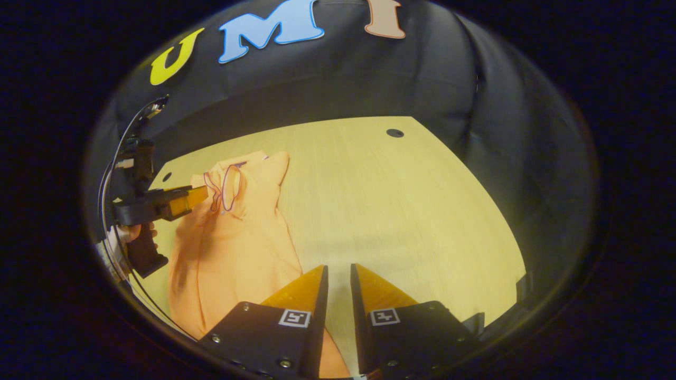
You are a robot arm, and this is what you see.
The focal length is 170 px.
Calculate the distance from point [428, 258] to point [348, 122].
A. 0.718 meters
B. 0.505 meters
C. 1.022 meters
B. 0.505 meters

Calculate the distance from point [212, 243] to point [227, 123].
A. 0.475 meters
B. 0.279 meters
A. 0.475 meters

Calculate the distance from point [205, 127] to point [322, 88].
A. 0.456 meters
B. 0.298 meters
A. 0.456 meters

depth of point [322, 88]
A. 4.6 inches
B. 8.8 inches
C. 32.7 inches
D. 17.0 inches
D. 17.0 inches

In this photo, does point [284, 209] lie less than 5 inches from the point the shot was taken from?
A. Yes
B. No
B. No

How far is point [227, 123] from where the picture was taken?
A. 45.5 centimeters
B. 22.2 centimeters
A. 45.5 centimeters

